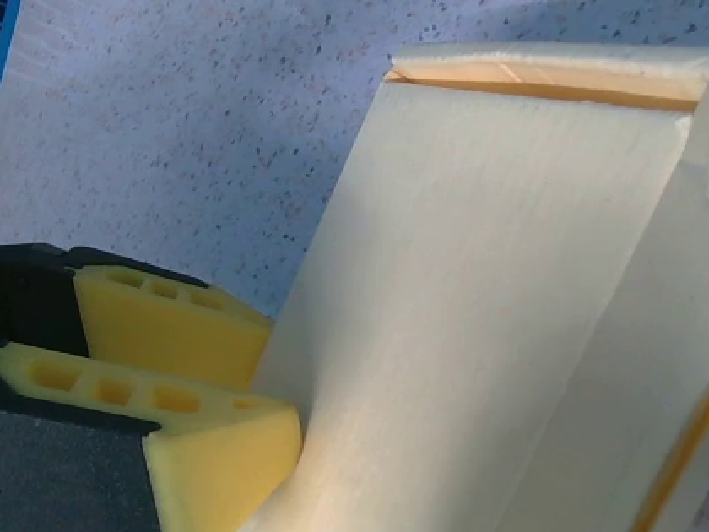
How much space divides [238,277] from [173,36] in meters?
0.162

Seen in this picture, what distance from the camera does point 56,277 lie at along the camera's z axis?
0.178 metres

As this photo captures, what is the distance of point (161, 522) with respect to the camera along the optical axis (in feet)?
0.404

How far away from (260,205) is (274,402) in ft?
0.443

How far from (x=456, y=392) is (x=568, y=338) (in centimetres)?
2.5

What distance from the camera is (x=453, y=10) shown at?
215mm

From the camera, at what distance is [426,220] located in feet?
0.448

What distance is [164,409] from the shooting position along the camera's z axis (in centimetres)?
13.7

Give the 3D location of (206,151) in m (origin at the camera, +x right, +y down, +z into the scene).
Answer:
(-0.066, -0.051, 0.307)

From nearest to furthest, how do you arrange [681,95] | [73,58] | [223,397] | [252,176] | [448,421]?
[681,95], [448,421], [223,397], [252,176], [73,58]

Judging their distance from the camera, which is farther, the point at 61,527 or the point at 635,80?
the point at 61,527

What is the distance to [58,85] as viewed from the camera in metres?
0.477

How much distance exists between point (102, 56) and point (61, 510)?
0.366 m

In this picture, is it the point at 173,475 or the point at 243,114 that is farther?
the point at 243,114

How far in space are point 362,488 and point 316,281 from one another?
0.057 meters

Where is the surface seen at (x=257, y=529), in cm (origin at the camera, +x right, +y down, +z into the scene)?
(-2.3, 6.3, 15.5)

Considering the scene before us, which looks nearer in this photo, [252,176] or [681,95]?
[681,95]

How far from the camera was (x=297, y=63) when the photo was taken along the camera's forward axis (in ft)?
0.891

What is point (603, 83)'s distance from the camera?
0.346 ft

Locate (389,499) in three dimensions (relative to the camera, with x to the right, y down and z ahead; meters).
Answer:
(0.006, 0.044, 0.121)

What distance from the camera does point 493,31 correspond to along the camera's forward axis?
0.659 feet

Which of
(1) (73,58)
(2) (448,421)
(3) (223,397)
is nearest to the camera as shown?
(2) (448,421)

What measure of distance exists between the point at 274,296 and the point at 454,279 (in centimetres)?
13.3
